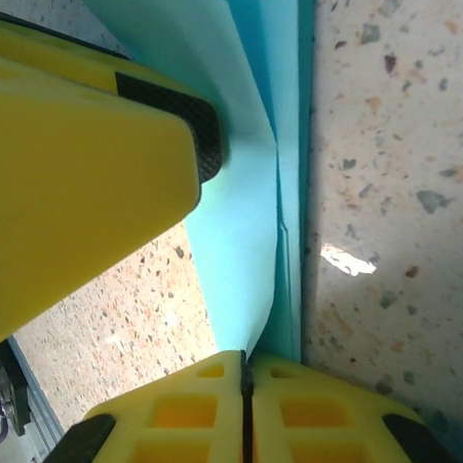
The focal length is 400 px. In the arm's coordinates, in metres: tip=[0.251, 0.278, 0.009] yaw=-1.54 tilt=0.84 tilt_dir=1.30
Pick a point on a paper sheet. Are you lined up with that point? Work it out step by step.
Paper sheet: at (240, 230)
Where the gripper would land, going straight down: (260, 365)
Offset right in the picture ≈ -0.002 m
Offset up in the picture ≈ 0.033 m
Picture right, in the arm's axes = (cos(yaw), sin(yaw)) = (cos(-1.54), sin(-1.54)) = (0.031, -1.000)
Picture up, in the arm's axes = (-sin(yaw), cos(yaw)) = (1.000, 0.031)
Move = offset right * picture right + offset up * picture up = -0.002 * (0.031, -1.000) + 0.033 * (1.000, 0.031) = (0.033, 0.003) m
Goal = tip + move = (0.251, 0.278) + (0.033, 0.003) = (0.284, 0.281) m
Length of the move = sqrt(0.033^2 + 0.003^2) = 0.033 m
Lined up (within 0.02 m)? 0.033 >= 0.02, so no
